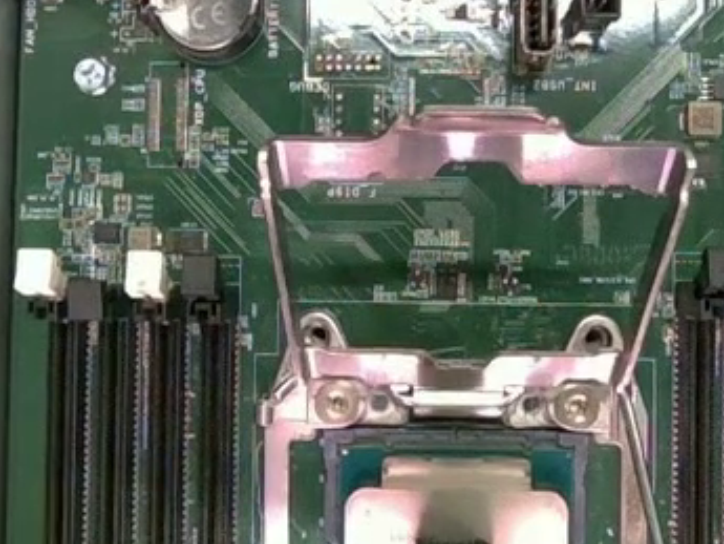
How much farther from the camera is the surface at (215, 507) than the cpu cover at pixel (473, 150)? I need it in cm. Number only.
5.3

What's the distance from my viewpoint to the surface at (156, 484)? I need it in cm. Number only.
16.9

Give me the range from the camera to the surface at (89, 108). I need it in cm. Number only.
17.2

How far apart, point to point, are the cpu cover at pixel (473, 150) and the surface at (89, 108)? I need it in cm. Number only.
9.2

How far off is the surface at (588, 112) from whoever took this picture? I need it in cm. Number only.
16.3

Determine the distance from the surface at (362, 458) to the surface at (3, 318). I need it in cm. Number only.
7.7

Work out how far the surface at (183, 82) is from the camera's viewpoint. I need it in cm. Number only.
17.0

